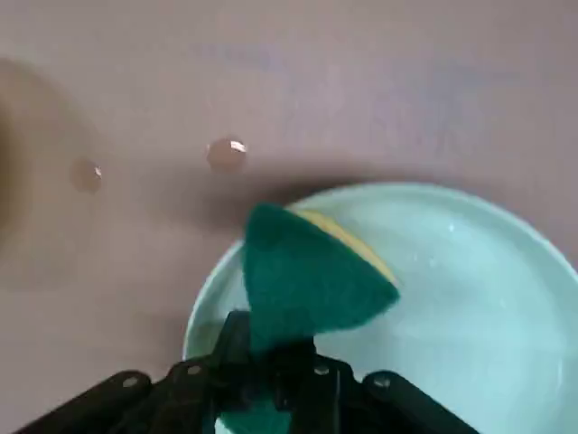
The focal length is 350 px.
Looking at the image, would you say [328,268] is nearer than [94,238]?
Yes

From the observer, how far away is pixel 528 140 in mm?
145

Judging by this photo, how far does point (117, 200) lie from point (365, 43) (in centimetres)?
13.5

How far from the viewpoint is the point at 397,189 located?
0.141 metres

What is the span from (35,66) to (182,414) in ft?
0.566

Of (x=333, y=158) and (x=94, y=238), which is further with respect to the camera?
(x=94, y=238)

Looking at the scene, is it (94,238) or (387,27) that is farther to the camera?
(94,238)

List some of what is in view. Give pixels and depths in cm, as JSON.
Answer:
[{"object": "ikea plate", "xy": [470, 306], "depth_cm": 15.8}, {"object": "sponge", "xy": [312, 280], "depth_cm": 13.5}]

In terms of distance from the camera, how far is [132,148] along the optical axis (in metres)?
0.165

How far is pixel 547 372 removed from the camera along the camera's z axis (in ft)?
0.511

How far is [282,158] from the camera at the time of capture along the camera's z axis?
15.8 cm

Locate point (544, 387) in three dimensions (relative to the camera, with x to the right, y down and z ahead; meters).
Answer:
(0.114, 0.075, 0.157)

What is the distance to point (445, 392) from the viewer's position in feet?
0.549

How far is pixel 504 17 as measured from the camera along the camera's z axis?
13.8 centimetres

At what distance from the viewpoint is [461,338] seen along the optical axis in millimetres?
162

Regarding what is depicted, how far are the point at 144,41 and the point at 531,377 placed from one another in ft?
0.763

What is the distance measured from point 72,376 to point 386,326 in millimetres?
173

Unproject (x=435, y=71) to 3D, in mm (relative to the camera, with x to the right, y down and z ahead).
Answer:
(60, -62, 144)
